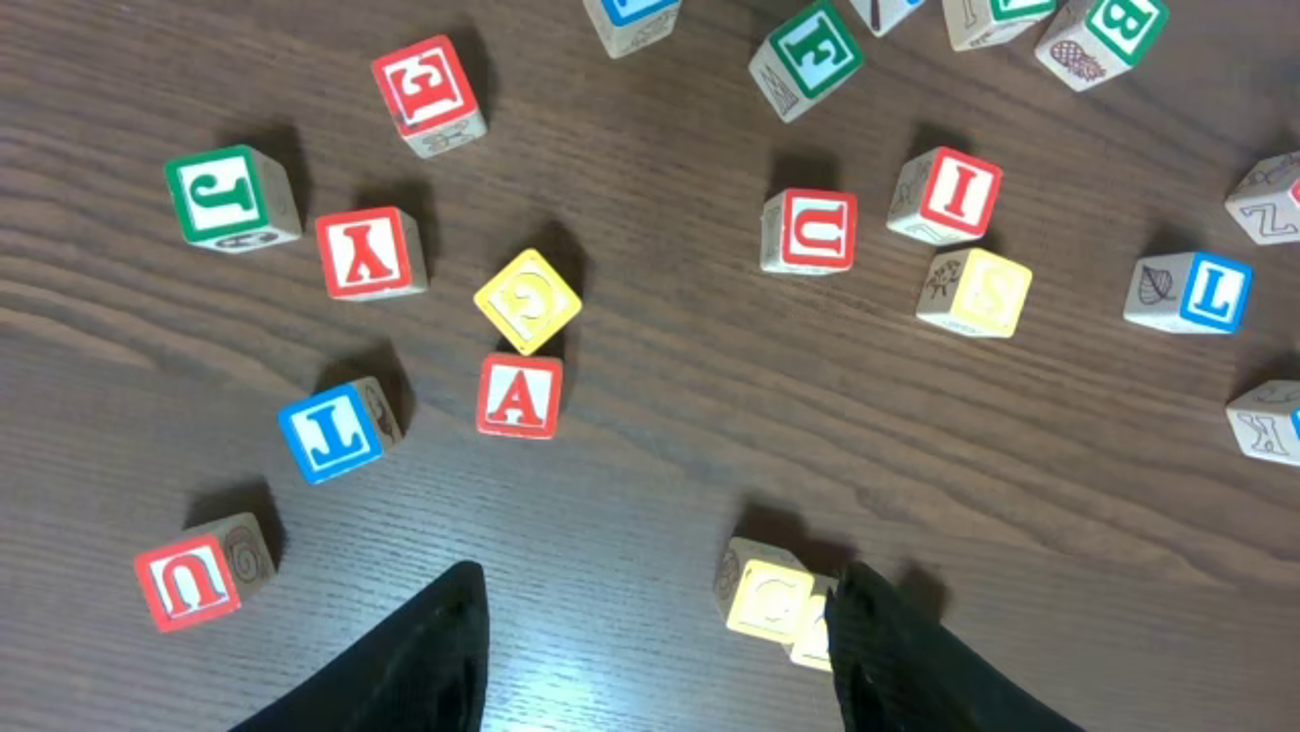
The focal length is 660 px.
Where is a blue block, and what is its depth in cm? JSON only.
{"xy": [328, 428], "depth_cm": 24.3}
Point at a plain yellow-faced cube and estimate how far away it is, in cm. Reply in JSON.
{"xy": [525, 301], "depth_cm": 24.9}
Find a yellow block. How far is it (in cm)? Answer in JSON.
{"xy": [996, 277], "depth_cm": 27.1}
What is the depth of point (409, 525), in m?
0.28
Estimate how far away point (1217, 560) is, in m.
0.33
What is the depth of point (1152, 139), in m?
0.31
